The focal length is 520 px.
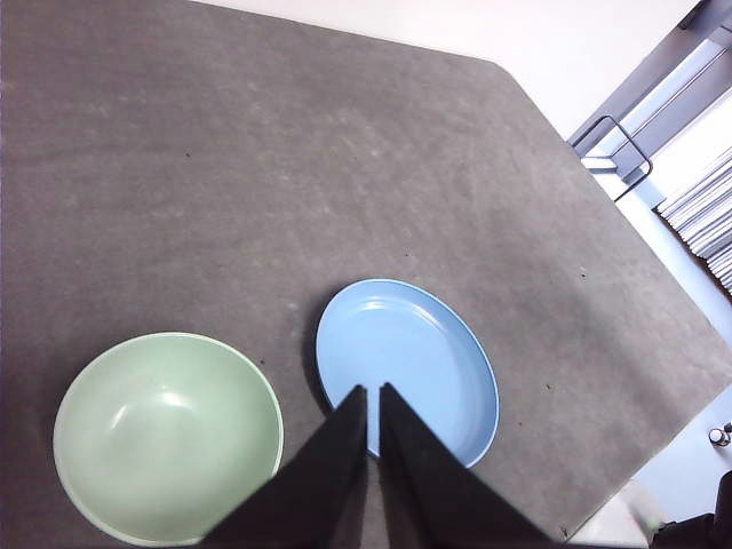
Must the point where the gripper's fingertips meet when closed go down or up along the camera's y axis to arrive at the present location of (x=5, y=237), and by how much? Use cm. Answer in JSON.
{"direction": "up", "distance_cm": 5.8}

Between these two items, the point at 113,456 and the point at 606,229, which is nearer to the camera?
the point at 113,456

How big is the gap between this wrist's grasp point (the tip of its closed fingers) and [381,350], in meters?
0.39

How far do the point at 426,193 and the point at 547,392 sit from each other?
304mm

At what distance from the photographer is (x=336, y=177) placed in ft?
2.11

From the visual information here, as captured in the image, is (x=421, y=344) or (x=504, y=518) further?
(x=421, y=344)

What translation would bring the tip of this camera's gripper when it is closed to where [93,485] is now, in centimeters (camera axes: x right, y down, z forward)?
(-17.0, 9.7, 19.0)

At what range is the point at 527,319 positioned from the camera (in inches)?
26.16

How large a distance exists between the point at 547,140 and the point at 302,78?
21.50 inches

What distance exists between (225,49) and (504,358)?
0.53 m

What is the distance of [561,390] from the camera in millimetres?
616

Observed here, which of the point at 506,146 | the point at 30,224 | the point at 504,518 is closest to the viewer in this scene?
the point at 504,518

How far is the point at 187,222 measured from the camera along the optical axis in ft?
1.61

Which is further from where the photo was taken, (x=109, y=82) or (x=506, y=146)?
(x=506, y=146)

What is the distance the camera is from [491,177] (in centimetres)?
83.9

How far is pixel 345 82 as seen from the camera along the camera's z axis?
0.79 m

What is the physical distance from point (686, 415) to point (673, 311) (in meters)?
0.22

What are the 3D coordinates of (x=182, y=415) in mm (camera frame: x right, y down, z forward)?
(-141, 103, 382)

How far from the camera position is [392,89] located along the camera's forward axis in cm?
84.8

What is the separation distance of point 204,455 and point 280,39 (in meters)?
0.62

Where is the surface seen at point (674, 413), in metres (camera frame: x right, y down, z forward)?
(0.403, 0.187, 0.702)

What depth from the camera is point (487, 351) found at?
59.3cm

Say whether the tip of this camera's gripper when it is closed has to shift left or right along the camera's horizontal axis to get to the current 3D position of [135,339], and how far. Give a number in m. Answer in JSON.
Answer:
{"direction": "left", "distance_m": 0.160}

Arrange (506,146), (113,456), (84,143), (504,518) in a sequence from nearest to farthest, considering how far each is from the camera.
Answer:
(504,518) → (113,456) → (84,143) → (506,146)

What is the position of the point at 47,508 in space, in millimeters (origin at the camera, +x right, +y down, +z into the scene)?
(-201, 143, 319)

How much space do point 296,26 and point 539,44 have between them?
2.094ft

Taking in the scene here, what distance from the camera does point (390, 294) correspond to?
54.7 cm
